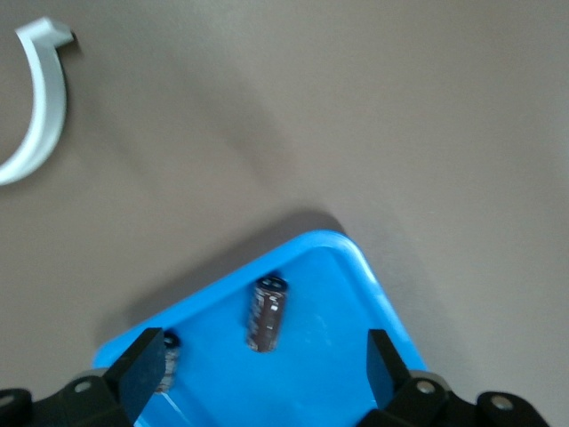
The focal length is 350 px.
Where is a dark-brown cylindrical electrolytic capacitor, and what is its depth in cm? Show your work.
Location: (269, 298)
Opposite edges: (259, 351), (273, 276)
Apparent size = √((273 − 259)² + (351 − 276)²) = 76 px
Actual size ≈ 6.6 cm
Depth = focal length × actual size / apparent size = 350 × 6.6 / 76 = 30.4 cm
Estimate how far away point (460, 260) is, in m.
0.314
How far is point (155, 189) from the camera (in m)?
0.292
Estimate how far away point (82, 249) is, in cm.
30.4
